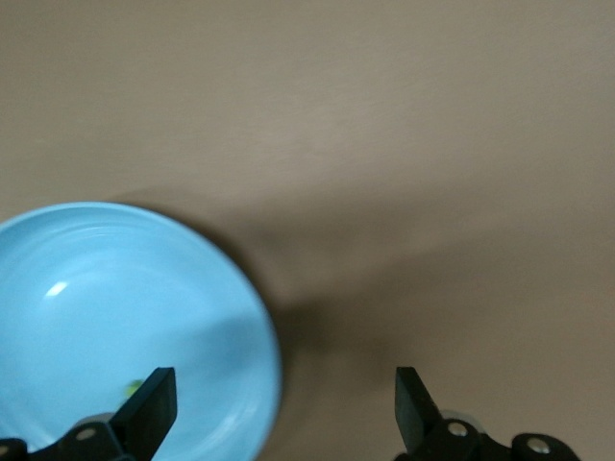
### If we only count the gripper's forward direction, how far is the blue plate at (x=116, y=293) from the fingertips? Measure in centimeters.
In the gripper's forward direction, the gap from the tips to the blue plate at (x=116, y=293) measures 6.2 cm.

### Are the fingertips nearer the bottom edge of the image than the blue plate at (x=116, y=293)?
Yes.

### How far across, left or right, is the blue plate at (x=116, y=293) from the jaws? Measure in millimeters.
The TCP must translate sideways to align with the blue plate at (x=116, y=293), by 107 mm to the left.

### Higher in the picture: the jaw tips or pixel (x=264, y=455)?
The jaw tips are higher in the picture.

